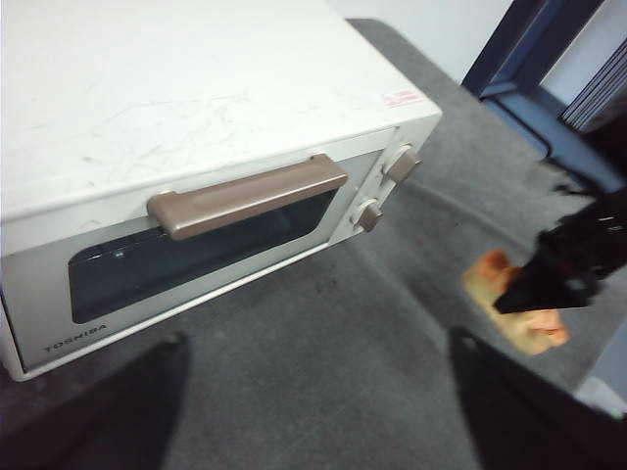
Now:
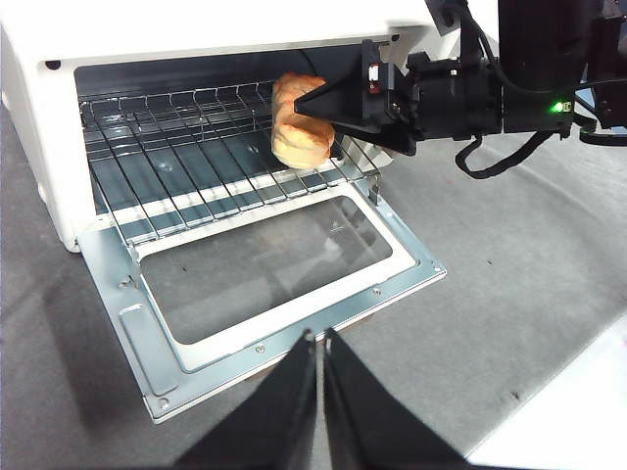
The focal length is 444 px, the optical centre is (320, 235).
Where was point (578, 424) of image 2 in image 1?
out of view
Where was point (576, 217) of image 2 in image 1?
hidden
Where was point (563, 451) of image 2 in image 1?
out of view
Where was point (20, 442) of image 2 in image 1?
out of view
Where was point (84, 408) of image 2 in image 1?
out of view
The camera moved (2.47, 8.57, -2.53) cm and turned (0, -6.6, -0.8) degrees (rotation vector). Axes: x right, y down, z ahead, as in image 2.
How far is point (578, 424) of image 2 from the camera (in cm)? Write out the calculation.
Match in image 1: out of view, so can't triangulate
Depth by eye ~ 42.2 cm
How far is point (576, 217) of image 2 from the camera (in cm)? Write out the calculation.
Match in image 1: hidden, so can't triangulate
Depth by eye ~ 64.2 cm
